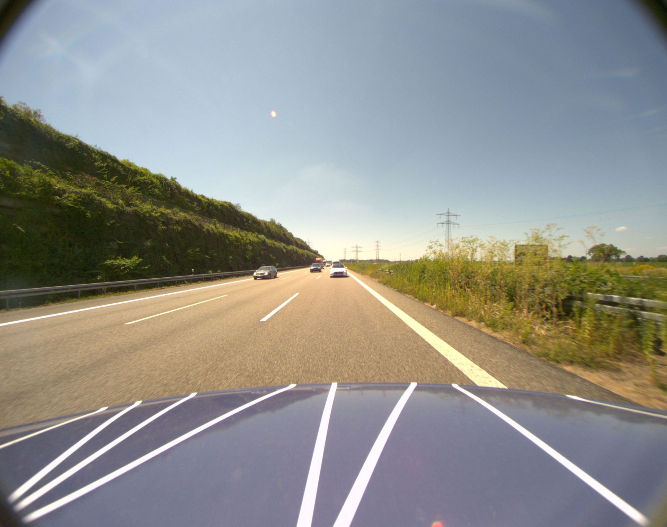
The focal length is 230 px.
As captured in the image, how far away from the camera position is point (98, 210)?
54.8ft

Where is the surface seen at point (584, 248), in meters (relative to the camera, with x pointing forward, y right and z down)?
(4.54, 4.84, -0.33)

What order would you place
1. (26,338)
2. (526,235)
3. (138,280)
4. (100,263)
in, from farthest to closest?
(138,280), (100,263), (26,338), (526,235)

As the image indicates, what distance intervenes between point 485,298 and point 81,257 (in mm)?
22032

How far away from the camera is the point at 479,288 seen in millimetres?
6354

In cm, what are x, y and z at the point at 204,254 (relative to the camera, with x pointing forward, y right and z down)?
(2883, -1602, -142)

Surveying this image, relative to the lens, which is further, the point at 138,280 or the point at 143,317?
the point at 138,280

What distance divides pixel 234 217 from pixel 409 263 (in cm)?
4726

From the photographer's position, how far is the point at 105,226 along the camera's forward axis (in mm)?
16751

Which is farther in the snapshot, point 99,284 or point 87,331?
point 99,284

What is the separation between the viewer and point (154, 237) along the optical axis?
2157 cm

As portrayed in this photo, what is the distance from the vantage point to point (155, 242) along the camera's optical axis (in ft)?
69.6

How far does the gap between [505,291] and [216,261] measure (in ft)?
107

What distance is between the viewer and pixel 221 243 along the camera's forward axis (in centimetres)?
3398

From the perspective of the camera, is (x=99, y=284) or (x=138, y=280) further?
(x=138, y=280)

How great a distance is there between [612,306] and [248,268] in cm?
4249

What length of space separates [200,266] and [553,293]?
100ft

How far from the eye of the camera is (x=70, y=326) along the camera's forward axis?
22.8 feet

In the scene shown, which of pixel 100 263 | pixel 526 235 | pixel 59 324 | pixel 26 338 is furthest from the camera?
pixel 100 263

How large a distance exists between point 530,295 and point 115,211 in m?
25.1

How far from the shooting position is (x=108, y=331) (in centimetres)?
631

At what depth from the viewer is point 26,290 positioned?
459 inches

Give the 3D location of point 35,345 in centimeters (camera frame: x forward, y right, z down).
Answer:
(526, -672, 179)
